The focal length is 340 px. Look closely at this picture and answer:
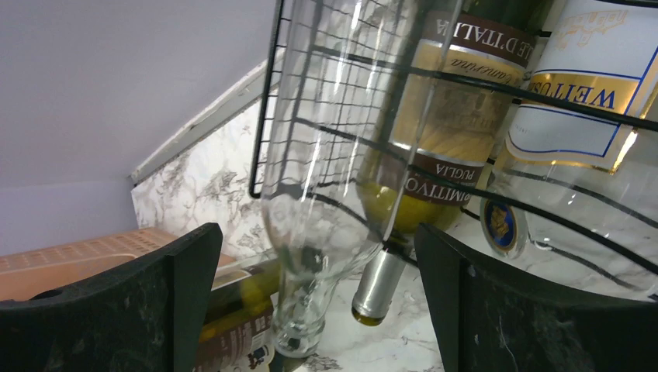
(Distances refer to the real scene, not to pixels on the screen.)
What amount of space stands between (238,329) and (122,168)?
0.593 metres

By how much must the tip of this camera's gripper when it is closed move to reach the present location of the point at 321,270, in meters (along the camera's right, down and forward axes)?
(0.001, 0.021, 0.013)

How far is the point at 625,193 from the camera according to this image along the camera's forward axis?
0.627 feet

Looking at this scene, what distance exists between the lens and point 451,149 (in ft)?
0.618

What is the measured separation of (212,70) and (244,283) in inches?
9.79

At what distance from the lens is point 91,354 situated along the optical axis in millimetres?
68

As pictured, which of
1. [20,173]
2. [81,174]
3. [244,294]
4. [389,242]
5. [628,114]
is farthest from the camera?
[81,174]

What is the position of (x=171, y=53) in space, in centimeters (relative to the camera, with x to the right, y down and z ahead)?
(-15.9, -13.5, 33.3)

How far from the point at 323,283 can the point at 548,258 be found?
0.527 ft

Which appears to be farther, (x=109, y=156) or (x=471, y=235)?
(x=109, y=156)

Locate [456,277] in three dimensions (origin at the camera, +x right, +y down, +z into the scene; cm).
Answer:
(3.8, 2.7, 10.2)

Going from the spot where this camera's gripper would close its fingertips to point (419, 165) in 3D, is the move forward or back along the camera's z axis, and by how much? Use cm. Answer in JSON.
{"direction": "forward", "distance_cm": 4.5}

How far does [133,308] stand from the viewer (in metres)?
0.082

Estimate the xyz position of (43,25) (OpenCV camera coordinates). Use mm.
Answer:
(-216, -123, 251)

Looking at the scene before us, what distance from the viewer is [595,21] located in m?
0.124

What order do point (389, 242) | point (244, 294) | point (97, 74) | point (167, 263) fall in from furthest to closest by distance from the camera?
1. point (97, 74)
2. point (244, 294)
3. point (389, 242)
4. point (167, 263)

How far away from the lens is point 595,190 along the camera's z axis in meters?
0.197

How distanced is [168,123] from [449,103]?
47.3 centimetres

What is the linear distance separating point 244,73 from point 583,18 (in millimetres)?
367

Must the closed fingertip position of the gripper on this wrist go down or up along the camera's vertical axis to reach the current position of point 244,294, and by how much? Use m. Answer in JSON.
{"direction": "down", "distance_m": 0.076}

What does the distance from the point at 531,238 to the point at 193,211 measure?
1.731 feet

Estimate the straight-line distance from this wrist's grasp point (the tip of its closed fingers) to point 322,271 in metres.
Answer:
0.025

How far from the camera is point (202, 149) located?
1.706 ft

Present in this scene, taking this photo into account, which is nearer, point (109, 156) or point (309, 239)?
point (309, 239)

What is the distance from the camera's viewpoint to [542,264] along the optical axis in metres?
0.229

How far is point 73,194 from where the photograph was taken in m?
0.717

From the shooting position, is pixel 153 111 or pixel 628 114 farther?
pixel 153 111
